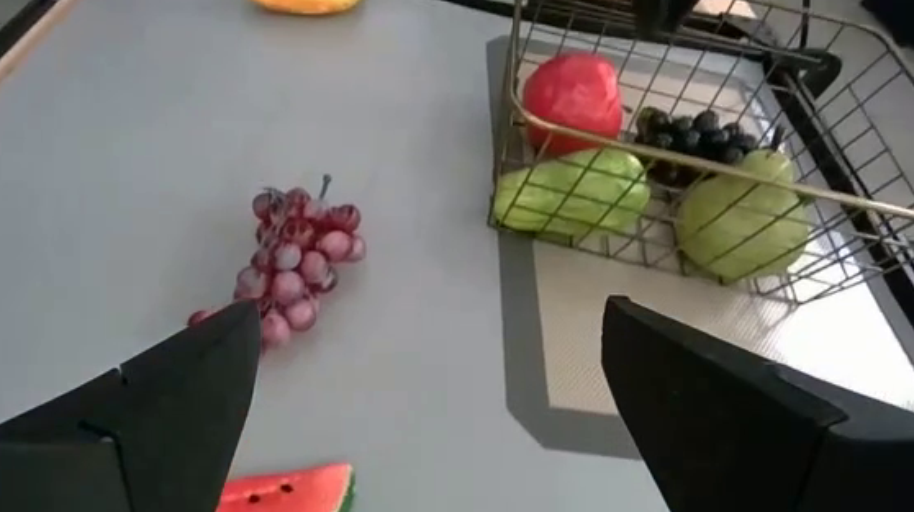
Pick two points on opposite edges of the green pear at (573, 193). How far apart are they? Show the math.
Real span ≈ 9.6 cm
Endpoints: (494, 201), (647, 186)
Apparent span = √((647 − 494)² + (201 − 186)²) = 154 px
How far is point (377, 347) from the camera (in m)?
0.316
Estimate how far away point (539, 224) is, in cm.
36.5
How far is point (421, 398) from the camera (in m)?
0.301
